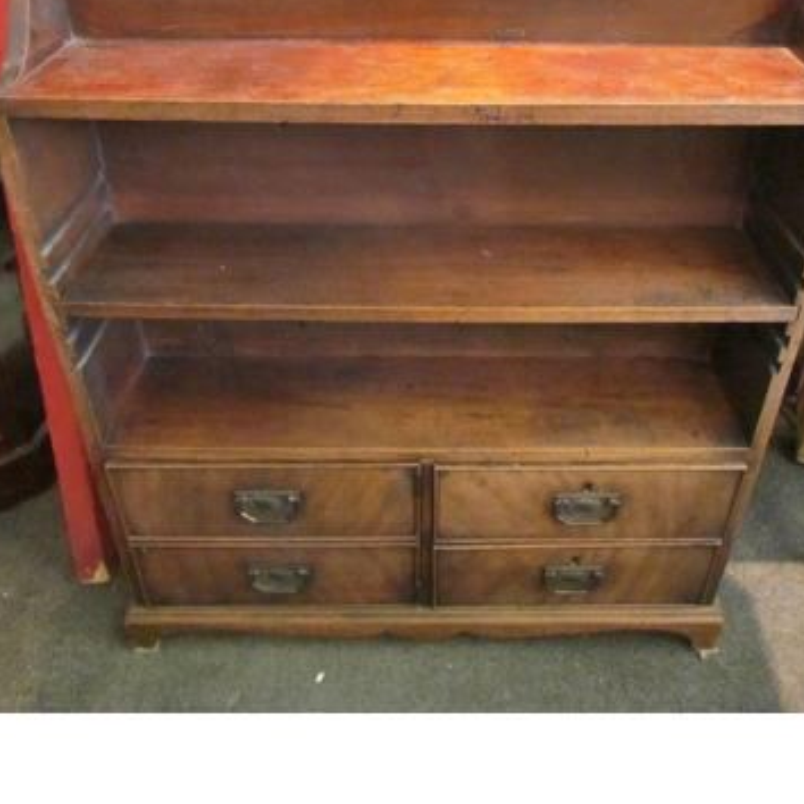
Quick one: depth of the wooden cabinet @ 428,269? Report lengths in feet. Roughly is fine. ~4 feet
How far does the upper shelf of bookcase @ 423,37 lie from the point of view of this shot? Report lengths in feet. Roughly is fine. ~4 feet
What is the maximum extent of the middle shelf @ 421,271? Report lengths in feet. Roughly is fine. ~3 feet
Okay, and how long is the lower shelf @ 428,409? Report lengths in feet. Roughly is fine. ~3 feet
How far into the scene is the middle shelf @ 421,271, counting from the camera? Report lengths in feet. Roughly is fine. ~4 feet
